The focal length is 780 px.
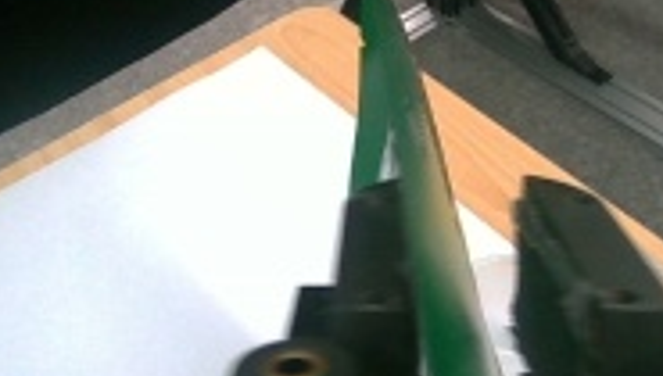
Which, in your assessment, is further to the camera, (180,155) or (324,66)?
(324,66)

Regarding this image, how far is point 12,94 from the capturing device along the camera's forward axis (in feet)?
4.567

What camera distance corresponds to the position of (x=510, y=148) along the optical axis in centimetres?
42.1

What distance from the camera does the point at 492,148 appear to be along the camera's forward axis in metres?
0.421

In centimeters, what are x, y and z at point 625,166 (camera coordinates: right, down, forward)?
(47.9, -3.5, 123.2)

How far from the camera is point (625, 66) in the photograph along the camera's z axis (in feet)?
4.520

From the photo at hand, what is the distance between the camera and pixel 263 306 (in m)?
0.359

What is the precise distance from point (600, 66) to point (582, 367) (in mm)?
1380

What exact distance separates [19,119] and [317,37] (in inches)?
41.35

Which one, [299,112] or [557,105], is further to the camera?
[557,105]

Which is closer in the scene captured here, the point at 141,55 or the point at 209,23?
the point at 141,55

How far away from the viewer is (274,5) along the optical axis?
5.447 ft

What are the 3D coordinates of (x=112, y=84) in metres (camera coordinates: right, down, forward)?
(-0.421, -0.202, 1.564)

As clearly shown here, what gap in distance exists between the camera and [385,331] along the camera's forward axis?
0.079 m

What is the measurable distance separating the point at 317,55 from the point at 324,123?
0.233 ft

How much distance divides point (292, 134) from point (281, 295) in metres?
0.108

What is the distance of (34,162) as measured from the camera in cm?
48.0
